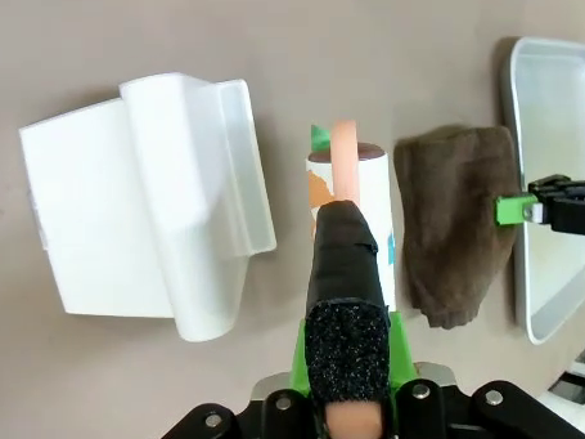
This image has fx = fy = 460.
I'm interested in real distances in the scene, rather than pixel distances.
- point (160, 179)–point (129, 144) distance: 29 millimetres
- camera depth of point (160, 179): 174 millimetres
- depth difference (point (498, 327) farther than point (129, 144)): 300 millimetres
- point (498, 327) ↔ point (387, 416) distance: 441 millimetres
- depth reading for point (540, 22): 492 millimetres
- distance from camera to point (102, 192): 202 millimetres
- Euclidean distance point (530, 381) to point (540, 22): 487 millimetres
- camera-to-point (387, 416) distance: 109 millimetres
